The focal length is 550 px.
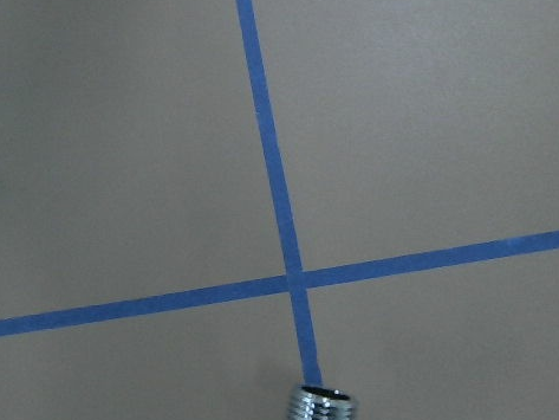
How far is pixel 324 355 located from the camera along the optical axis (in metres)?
0.312

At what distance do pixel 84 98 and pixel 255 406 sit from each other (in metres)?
0.219

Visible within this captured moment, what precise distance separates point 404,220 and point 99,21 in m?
0.234

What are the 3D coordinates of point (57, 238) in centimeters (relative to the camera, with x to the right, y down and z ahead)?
(-13.8, 1.8, 33.3)

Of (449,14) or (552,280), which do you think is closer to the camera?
(552,280)

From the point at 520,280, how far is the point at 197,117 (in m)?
0.213

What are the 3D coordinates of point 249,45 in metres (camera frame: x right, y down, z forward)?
(-0.019, -0.104, 0.347)

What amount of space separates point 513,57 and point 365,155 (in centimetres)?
10.7

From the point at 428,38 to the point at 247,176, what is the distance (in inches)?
5.52

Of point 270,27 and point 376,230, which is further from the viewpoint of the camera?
point 270,27

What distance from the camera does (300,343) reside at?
1.030ft

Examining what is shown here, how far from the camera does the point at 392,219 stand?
32.3 centimetres

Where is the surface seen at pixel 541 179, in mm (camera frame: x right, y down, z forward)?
(152, -18, 322)

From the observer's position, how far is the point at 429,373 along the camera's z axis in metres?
0.307

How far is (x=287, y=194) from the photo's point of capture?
32.9 centimetres

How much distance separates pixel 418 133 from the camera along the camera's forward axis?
331 millimetres

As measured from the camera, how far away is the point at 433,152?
328mm

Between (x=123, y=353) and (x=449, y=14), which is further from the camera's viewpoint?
(x=449, y=14)

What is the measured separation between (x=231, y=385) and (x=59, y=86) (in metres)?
0.218

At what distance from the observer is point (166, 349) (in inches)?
12.52

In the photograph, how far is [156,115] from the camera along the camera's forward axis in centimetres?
34.3
